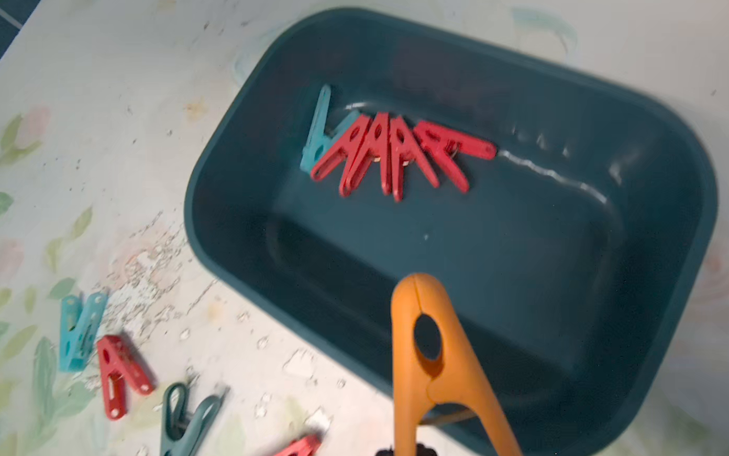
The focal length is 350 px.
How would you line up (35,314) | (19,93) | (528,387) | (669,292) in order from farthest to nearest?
(19,93), (35,314), (528,387), (669,292)

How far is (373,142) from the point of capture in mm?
254

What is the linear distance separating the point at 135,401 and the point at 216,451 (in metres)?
0.076

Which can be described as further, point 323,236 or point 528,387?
point 323,236

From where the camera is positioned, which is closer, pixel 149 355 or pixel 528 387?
pixel 528 387

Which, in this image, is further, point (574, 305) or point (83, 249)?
point (83, 249)

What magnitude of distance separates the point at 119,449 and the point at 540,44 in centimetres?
40.1

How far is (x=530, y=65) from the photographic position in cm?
17.8

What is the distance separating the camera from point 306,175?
0.273 metres

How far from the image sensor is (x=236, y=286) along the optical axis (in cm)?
18.5

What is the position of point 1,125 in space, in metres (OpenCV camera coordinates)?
(-0.372, -0.096, 0.413)

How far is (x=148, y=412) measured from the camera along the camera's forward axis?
255 millimetres

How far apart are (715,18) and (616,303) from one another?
19.3 cm

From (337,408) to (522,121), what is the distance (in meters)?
0.199

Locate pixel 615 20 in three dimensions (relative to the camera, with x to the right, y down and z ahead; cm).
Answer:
(17.5, -13.5, 24.3)

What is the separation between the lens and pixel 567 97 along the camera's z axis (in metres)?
0.177

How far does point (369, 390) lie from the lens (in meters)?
0.213

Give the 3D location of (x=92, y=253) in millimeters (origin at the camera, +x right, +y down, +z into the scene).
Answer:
(-226, 22, 319)

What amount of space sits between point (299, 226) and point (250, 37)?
0.188 m

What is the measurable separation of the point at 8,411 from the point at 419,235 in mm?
346

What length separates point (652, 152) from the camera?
0.161 metres

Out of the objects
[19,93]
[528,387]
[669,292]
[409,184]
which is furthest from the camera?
[19,93]

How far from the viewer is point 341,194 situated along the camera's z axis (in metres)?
0.257
